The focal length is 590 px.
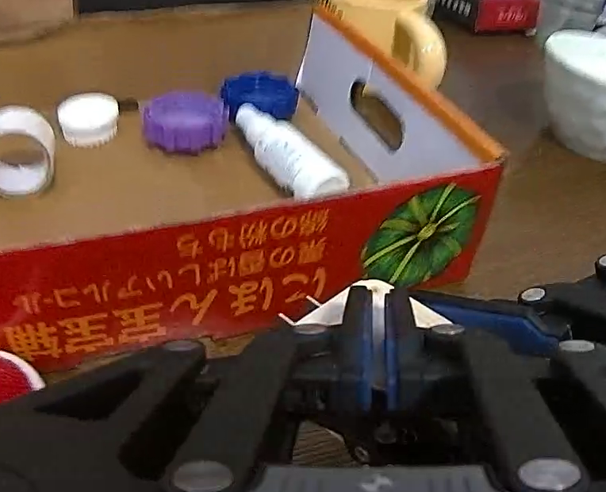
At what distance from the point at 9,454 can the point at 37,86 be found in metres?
0.363

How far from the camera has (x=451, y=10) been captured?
612mm

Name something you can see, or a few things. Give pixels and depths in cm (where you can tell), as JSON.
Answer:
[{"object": "box", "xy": [105, 288], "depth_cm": 20.7}, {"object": "yellow mug", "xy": [382, 18], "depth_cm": 41.2}, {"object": "cube", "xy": [374, 294]}]

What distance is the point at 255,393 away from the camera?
8.4cm

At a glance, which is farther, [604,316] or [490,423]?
[604,316]

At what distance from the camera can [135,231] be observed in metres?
0.196

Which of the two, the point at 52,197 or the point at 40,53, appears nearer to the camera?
the point at 52,197

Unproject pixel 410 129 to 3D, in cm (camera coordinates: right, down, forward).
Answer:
(5.8, -6.3, 31.5)

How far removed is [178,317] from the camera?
0.762 ft

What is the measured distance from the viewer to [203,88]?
0.416m

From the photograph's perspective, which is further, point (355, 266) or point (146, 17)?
point (146, 17)

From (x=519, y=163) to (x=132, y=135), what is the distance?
0.867 ft

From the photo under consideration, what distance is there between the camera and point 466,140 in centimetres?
27.2

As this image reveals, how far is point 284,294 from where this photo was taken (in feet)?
0.809

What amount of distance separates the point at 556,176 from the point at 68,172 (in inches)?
12.59

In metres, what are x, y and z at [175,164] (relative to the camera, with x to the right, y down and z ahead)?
(-0.078, -0.048, 0.355)

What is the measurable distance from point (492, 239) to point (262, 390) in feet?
0.870

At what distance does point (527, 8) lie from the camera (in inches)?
23.67
